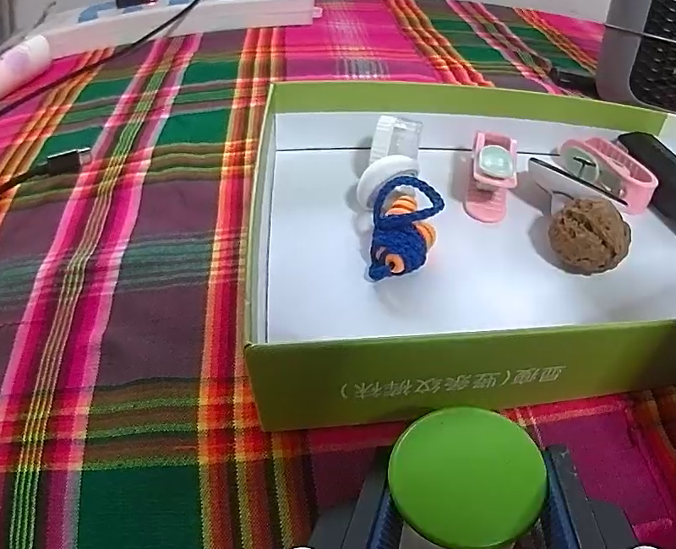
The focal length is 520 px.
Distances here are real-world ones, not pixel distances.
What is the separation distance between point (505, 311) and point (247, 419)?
91 millimetres

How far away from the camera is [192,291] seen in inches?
6.87

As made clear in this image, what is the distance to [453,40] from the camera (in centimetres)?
38.4

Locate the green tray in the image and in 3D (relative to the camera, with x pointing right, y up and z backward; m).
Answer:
(529, 366), at (0.048, -0.023, -0.123)

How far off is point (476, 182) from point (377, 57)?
0.603 feet

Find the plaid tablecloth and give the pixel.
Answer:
(48, 447)

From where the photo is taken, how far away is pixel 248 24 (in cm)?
38.3

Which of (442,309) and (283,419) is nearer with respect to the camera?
(283,419)

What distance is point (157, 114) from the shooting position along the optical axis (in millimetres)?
273

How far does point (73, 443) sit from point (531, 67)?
1.210 ft

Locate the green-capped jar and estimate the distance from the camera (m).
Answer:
(466, 489), 0.094 m

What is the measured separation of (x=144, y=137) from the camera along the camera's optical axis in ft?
0.830

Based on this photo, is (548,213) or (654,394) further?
(548,213)

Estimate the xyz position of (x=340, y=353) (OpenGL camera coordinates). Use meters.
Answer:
(0.000, -0.017, -0.113)

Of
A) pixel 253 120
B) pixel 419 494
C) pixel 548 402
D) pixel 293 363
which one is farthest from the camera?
pixel 253 120

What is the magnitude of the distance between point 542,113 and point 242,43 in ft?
0.763

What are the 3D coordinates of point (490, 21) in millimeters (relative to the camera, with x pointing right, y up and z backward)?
(131, 246, -442)

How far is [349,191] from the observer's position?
21.4 cm

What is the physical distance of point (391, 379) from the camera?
0.122m

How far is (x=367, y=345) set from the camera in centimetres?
11.2
